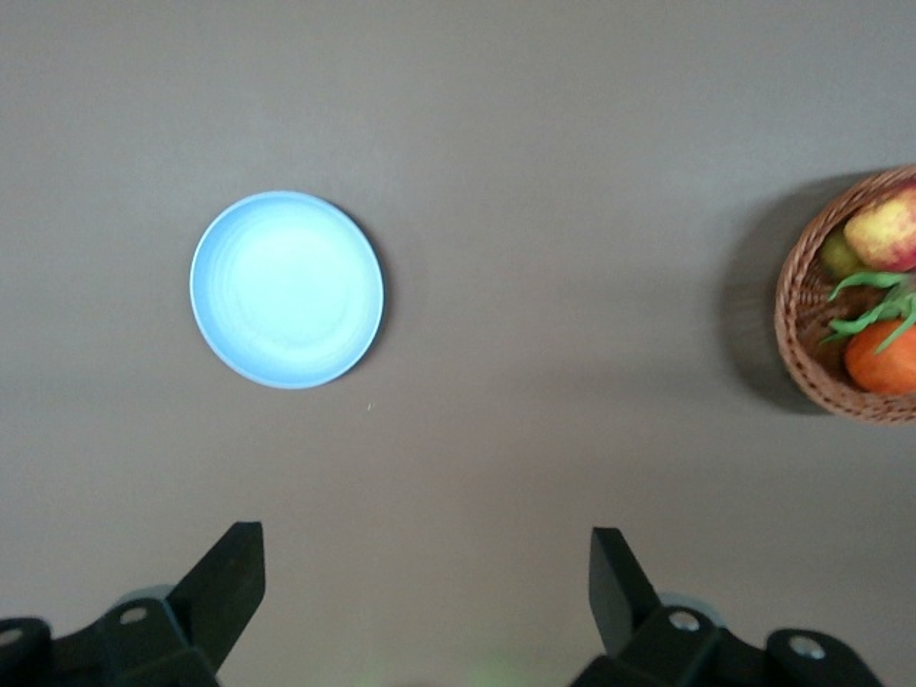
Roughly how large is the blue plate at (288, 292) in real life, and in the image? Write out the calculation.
Actual size: about 20.3 cm
Opposite edges: (286, 192), (286, 388)
Apparent size = 388 - 192 = 196 px
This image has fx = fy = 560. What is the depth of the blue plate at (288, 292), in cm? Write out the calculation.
Depth = focal length * actual size / apparent size = 560 * 20.3 / 196 = 58.0 cm
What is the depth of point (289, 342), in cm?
59.5
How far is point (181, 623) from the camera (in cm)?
11.2
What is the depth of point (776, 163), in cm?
55.0
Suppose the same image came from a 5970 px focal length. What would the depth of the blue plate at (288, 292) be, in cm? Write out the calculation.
Depth = focal length * actual size / apparent size = 5970 * 20.3 / 196 = 618.3 cm
